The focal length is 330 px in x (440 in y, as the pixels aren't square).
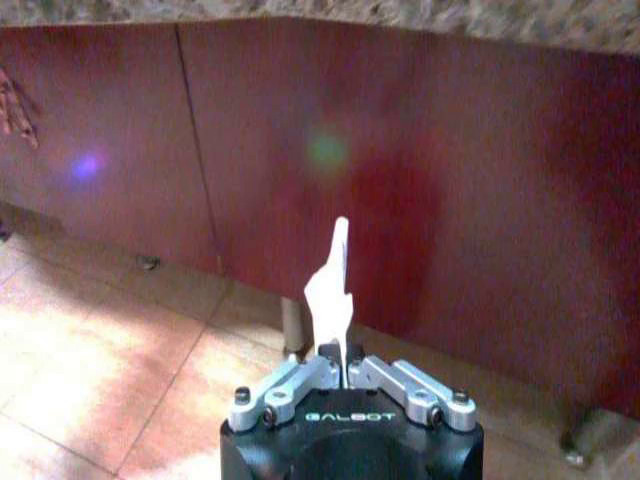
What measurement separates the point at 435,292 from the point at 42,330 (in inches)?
38.09

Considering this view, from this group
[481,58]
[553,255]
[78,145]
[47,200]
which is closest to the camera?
[481,58]

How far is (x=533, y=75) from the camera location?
0.340m

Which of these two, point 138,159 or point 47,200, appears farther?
point 47,200

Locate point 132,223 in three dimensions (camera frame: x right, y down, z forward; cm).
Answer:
(-39.5, -3.6, 67.1)

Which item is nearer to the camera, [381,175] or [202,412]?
[381,175]

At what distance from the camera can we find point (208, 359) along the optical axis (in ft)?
2.615

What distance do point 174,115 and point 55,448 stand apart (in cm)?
58.9

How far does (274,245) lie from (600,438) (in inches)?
25.56

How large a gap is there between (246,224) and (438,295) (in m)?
0.331

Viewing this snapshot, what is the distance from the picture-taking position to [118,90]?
0.523 meters

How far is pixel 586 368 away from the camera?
1.580 feet

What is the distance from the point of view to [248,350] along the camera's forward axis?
0.819m

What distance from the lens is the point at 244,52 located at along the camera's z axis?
428 mm

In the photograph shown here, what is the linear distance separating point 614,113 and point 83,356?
1047 mm

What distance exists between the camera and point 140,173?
0.594 metres

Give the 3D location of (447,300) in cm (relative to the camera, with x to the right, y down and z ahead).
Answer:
(19.5, 6.3, 50.7)

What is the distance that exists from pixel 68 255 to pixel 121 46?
2.461 feet

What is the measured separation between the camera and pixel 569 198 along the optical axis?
383 mm

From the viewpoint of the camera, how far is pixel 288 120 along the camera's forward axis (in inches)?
17.86

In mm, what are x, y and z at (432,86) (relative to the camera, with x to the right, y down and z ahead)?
(127, -139, 375)

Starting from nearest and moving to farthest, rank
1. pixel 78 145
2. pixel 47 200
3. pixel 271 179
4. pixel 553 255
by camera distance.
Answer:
pixel 553 255
pixel 271 179
pixel 78 145
pixel 47 200

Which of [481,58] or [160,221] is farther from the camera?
[160,221]
